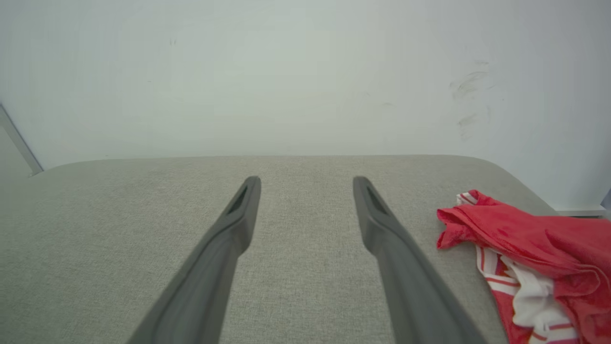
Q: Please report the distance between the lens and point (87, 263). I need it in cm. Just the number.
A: 28
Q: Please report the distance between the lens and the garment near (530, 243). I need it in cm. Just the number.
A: 22
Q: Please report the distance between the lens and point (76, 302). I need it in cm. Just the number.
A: 23
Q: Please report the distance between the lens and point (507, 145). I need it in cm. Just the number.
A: 62
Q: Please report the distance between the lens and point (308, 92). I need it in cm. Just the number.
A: 61
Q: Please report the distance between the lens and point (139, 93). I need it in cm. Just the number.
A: 66
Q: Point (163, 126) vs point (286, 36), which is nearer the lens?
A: point (286, 36)
